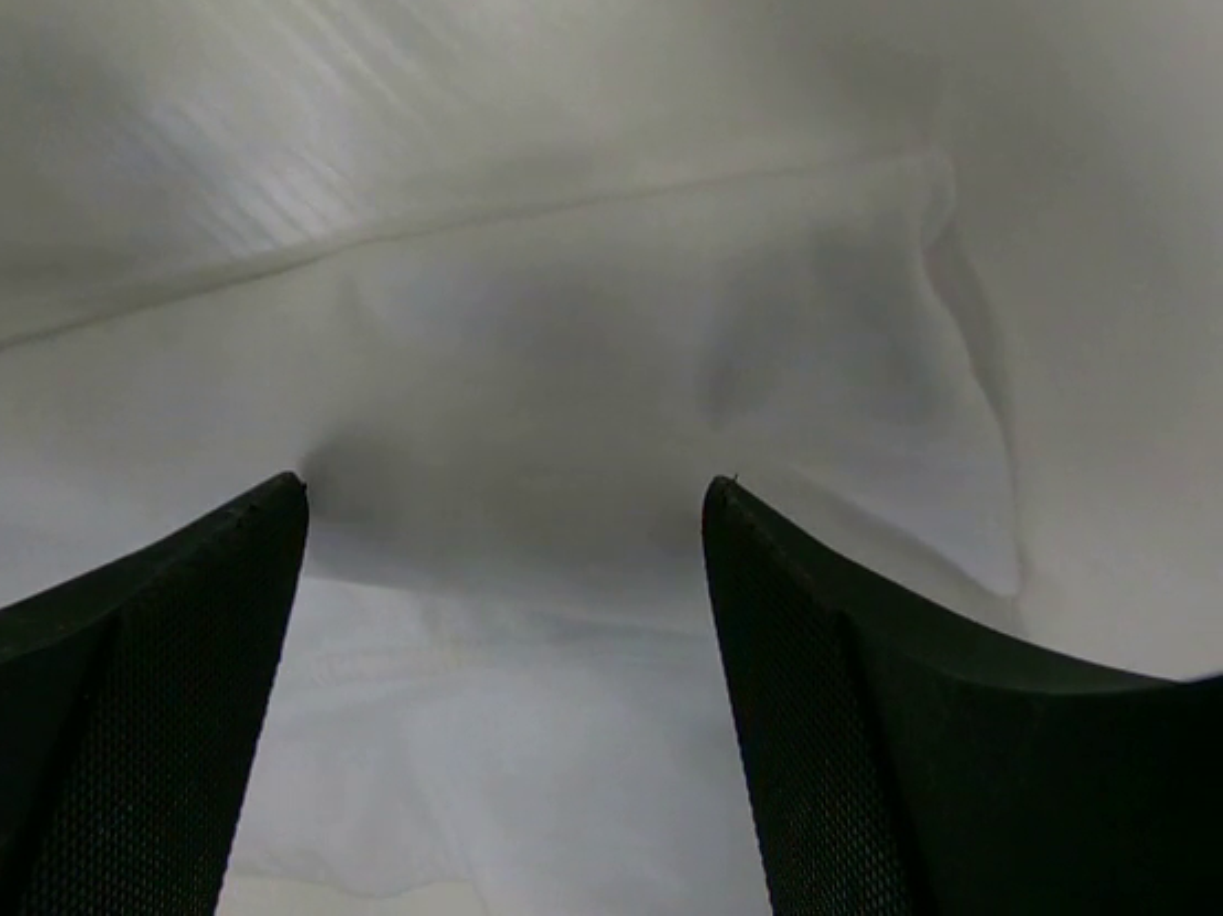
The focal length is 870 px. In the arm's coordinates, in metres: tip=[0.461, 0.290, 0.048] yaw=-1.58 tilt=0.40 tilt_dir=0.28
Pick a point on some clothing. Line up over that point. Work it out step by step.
Clothing: at (539, 409)
Going straight down, the gripper lands at: (521, 421)
Error right in the image ≈ 0.004 m
Error up in the image ≈ 0.003 m
Image right, in the arm's axes = (cos(yaw), sin(yaw)) = (cos(-1.58), sin(-1.58)) = (-0.009, -1.000)
Image up, in the arm's axes = (-sin(yaw), cos(yaw)) = (1.000, -0.009)
Move = error right * image right + error up * image up = 0.004 * (-0.009, -1.000) + 0.003 * (1.000, -0.009) = (0.003, -0.004) m
Target = tip + move = (0.461, 0.290) + (0.003, -0.004) = (0.464, 0.286) m
Distance to move = sqrt(0.003^2 + (-0.004)^2) = 0.005 m
Lined up before moving (within 0.02 m)? 0.005 < 0.02, so yes
